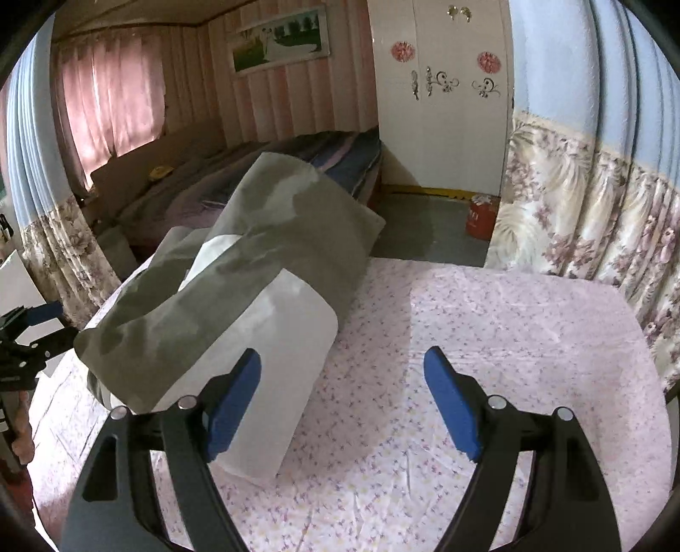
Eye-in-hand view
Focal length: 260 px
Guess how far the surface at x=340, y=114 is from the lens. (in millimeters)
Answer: About 2537 millimeters.
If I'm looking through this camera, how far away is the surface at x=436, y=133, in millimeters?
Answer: It's roughly 1947 millimeters from the lens.
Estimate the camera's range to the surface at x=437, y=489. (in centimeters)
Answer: Looks like 14.7 centimeters.
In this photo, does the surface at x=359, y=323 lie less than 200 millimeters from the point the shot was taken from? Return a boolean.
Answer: False
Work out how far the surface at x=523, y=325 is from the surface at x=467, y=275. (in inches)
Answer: About 4.5 inches.
